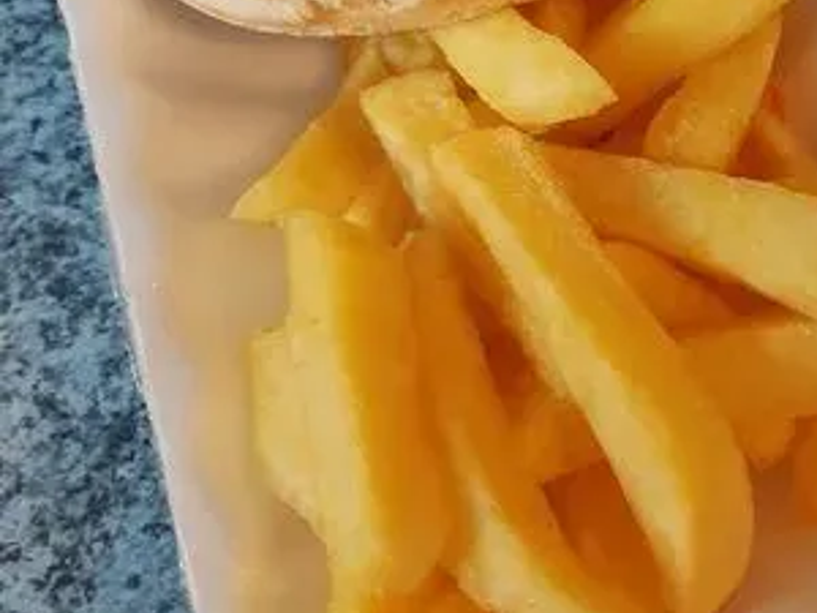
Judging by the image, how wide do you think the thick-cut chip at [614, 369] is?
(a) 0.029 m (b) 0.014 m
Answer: b
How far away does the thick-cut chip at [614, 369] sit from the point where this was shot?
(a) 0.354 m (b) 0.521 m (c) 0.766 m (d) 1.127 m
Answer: a
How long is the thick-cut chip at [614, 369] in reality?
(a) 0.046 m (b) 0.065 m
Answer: b
